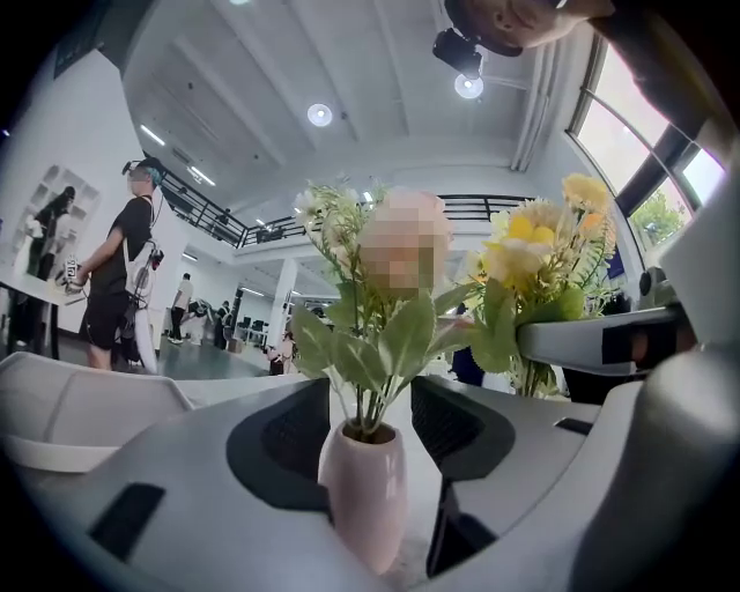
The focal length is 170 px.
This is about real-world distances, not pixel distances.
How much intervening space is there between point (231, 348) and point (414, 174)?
6.836 meters

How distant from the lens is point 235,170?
165.92 inches

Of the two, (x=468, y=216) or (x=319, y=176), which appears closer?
(x=468, y=216)

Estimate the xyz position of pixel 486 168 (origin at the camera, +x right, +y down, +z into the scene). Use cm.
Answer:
(244.0, -269.0, 284.4)

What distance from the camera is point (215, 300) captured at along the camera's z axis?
399.5 cm

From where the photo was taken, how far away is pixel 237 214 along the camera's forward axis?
5.227 metres

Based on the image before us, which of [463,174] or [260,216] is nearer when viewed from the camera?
[463,174]

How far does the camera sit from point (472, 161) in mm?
2894

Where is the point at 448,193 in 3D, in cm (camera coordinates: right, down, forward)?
(150.2, -198.0, 299.8)

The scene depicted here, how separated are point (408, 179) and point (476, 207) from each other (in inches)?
62.86

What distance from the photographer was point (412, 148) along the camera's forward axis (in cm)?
336.8

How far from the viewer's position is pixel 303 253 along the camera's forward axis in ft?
10.015

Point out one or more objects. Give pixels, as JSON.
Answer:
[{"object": "small pink vase", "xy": [363, 491]}]

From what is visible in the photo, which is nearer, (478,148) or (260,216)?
(478,148)

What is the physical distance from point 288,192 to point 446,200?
4155 mm

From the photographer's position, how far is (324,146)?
394.9cm

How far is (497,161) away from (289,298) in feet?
17.016

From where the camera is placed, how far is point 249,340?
6.184 metres
